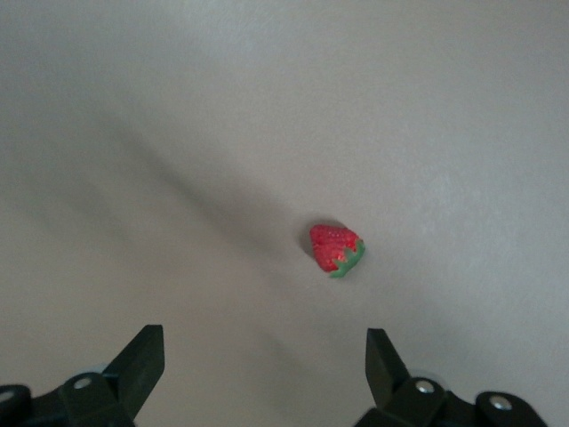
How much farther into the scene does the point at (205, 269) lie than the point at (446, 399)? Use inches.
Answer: 5 inches
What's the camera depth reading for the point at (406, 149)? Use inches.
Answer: 8 inches
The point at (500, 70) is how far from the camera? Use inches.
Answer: 8 inches
